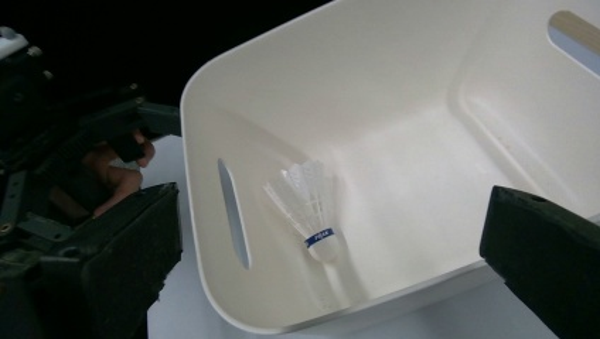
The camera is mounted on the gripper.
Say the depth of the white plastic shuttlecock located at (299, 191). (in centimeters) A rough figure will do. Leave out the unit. 26
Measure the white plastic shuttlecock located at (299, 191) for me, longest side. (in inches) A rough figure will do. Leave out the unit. 3
